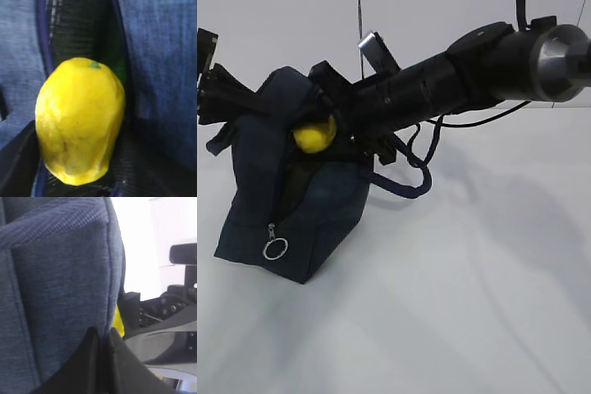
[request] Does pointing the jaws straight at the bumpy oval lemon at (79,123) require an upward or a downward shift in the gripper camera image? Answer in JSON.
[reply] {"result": "up"}
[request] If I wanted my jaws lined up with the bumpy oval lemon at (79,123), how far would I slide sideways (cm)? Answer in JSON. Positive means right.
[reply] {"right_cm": 0.1}
